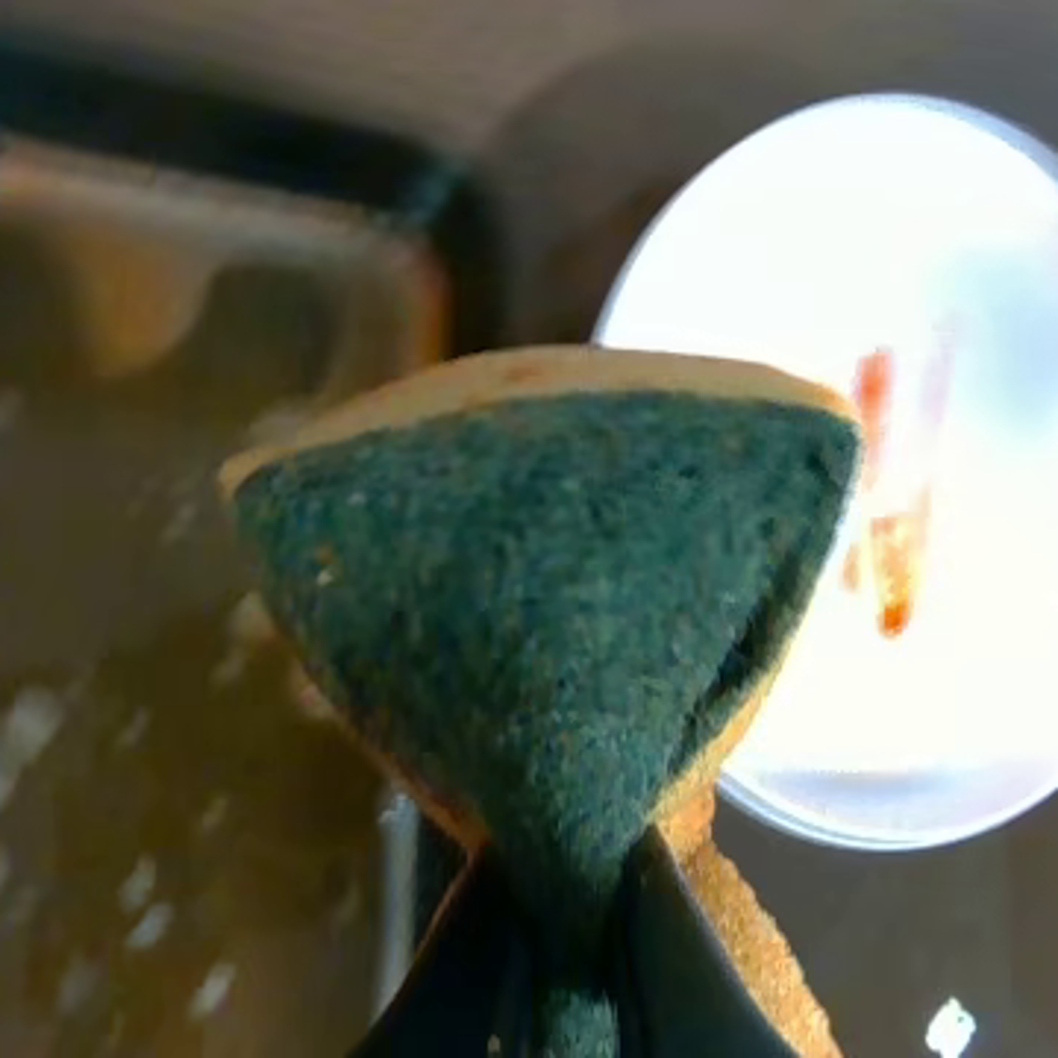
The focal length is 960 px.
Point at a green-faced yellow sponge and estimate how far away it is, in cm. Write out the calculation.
Position in the image: (542, 527)
Edges: (392, 768), (854, 465)
Size in the image = √((854 - 392)² + (768 - 465)²) = 552 px
True size ≈ 5.0 cm
Distance from the camera = focal length · true size / size in the image = 960 · 5.0 / 552 = 8.7 cm
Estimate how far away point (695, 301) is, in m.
0.233
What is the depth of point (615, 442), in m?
0.082
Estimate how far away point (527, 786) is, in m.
0.080
